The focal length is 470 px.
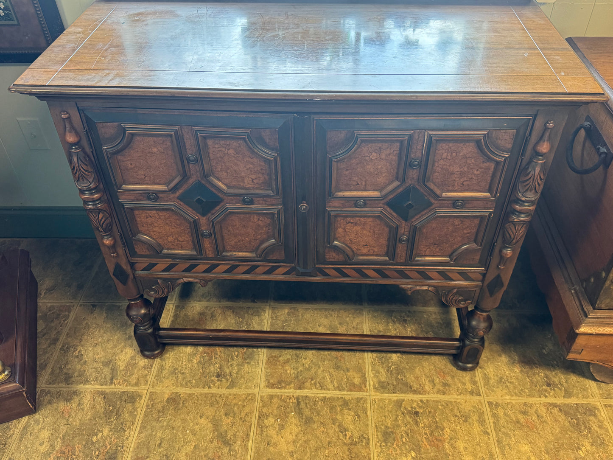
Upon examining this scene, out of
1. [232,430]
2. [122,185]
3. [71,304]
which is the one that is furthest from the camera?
[71,304]

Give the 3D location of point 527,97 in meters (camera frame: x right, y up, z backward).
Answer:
(0.50, 0.30, -1.05)

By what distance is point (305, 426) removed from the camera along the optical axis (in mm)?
1554

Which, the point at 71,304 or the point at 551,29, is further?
the point at 71,304

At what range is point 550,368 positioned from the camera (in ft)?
5.57

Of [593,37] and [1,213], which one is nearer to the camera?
[593,37]

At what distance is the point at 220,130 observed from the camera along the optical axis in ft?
3.80

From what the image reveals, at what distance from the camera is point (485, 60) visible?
3.87 ft

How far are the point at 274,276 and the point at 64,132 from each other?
2.34 feet

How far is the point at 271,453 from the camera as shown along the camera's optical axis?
1487 mm

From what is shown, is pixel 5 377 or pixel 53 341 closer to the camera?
pixel 5 377

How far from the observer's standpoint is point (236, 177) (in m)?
1.25

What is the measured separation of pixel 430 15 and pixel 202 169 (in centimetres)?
82

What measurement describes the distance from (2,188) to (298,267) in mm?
1529

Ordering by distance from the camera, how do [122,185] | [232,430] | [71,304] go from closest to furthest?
[122,185] → [232,430] → [71,304]

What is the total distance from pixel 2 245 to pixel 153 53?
1.56m

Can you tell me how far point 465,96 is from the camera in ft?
3.46

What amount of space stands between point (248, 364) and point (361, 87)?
110 cm

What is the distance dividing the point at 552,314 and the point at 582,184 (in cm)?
46

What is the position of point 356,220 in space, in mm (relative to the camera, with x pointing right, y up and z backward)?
(142, 26, -1323)

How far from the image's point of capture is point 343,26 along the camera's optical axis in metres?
1.36

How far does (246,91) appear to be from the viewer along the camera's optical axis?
3.51ft

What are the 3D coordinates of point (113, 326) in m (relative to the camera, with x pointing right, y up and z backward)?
(-0.77, -0.39, -1.87)
